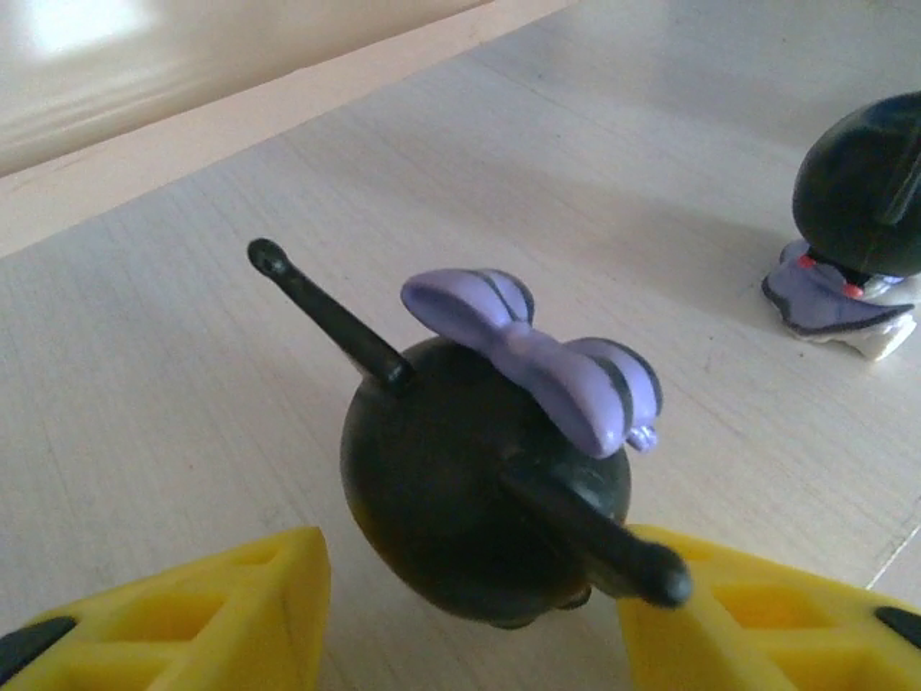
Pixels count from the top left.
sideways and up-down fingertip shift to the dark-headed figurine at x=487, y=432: Right 0.1 cm; up 3.7 cm
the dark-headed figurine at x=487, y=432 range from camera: 6.0 cm
